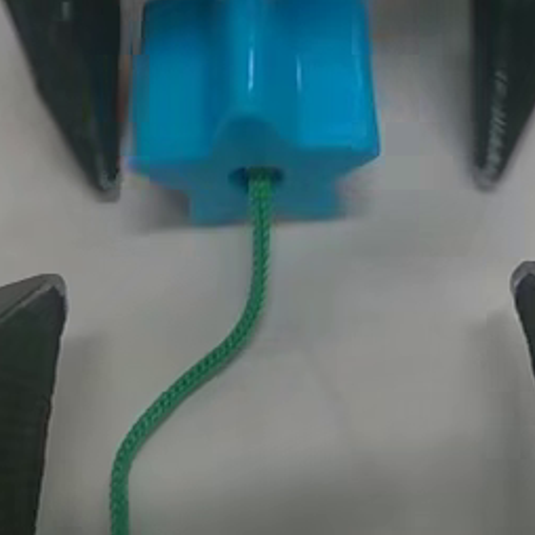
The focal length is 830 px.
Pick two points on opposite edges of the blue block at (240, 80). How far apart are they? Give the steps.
Real size: about 3.3 cm
Edge pixels: (131, 80), (373, 80)
Apparent size = 373 - 131 = 242 px
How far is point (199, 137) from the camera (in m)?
0.109
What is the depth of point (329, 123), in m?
0.107
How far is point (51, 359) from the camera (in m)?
0.091
